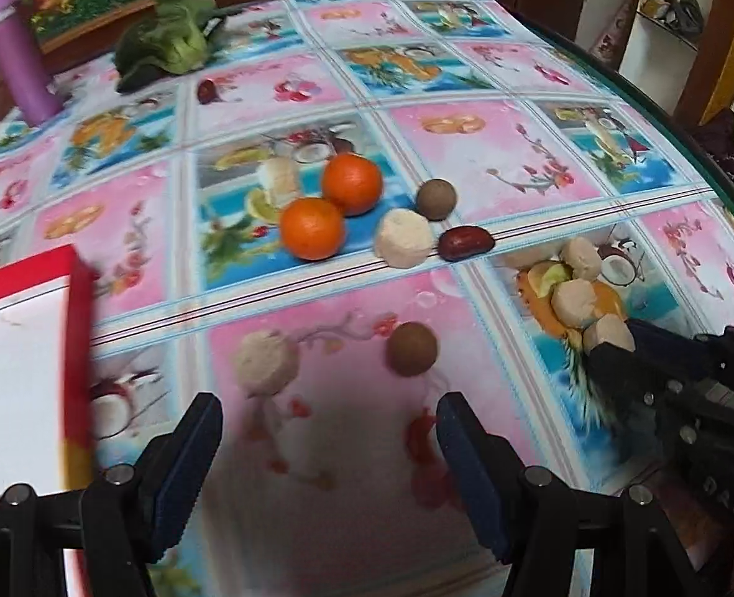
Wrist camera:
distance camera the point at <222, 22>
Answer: 333 millimeters.
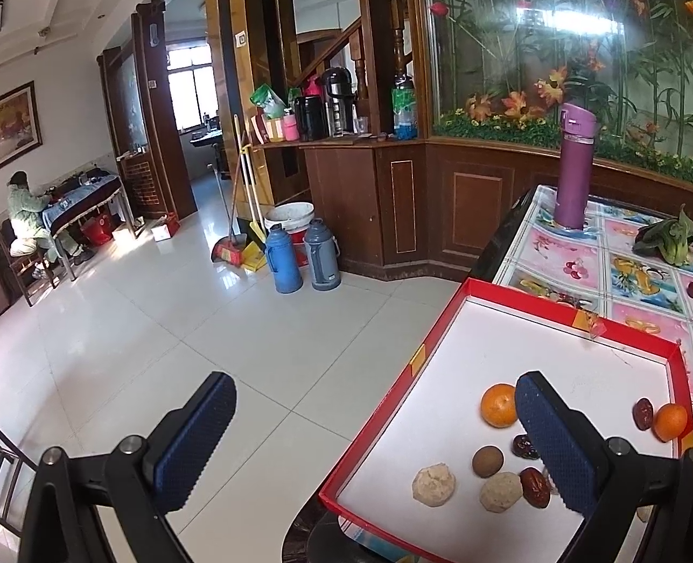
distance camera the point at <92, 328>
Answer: 1737 millimeters.
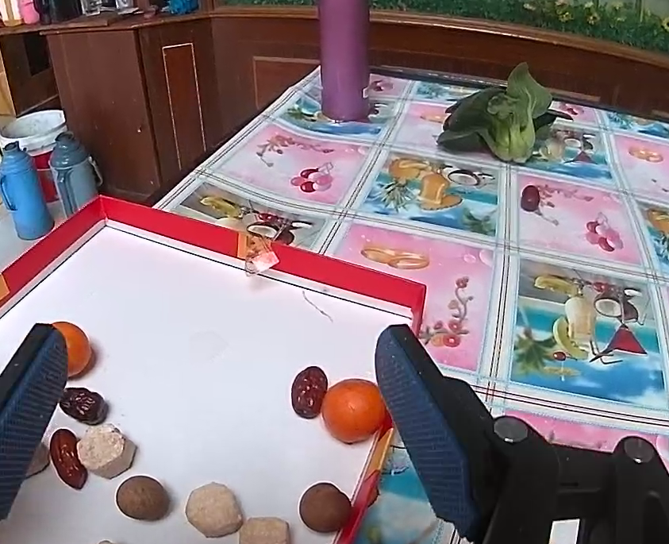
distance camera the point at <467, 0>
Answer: 1224 millimeters.
